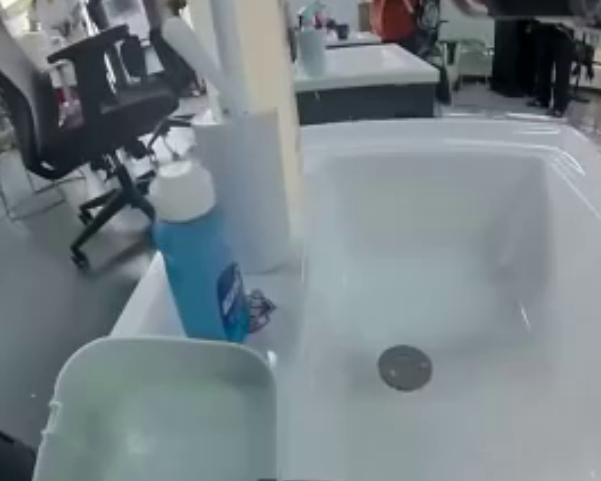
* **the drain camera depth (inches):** 14
